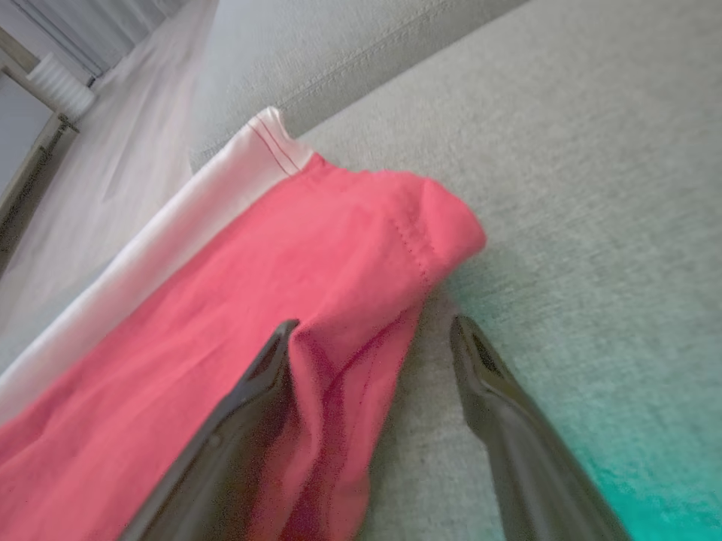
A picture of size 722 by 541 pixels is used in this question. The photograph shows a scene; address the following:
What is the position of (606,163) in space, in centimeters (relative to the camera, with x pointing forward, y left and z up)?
(10.7, -7.1, 3.1)

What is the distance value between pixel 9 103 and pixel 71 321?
2.81m

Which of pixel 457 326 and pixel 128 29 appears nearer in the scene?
pixel 457 326

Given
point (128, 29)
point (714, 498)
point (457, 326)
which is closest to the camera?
point (714, 498)

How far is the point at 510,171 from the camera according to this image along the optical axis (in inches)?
4.83

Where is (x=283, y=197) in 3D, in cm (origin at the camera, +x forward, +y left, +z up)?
(17.0, 3.4, 3.2)

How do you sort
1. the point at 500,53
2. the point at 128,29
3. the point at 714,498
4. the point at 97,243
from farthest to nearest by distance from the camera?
the point at 128,29 → the point at 97,243 → the point at 500,53 → the point at 714,498

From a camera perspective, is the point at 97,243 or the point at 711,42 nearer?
the point at 711,42

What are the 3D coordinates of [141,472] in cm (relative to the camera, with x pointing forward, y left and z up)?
(10.6, 6.6, -6.0)

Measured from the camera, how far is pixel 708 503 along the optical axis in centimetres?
5.9

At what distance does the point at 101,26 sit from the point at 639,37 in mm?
3875

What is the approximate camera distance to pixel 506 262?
0.10 meters

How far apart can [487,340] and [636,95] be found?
95 millimetres

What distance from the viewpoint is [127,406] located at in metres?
0.13

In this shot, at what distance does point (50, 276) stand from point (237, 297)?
170.6 cm

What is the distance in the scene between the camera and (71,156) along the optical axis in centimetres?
221.9

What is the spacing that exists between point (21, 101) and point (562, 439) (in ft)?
9.96

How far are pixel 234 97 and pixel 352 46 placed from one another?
0.13 meters

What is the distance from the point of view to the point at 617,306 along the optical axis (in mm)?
84

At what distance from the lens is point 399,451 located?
0.09 m

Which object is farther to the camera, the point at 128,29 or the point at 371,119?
the point at 128,29

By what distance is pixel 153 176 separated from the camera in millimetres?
1391

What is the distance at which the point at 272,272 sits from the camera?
12.9 centimetres
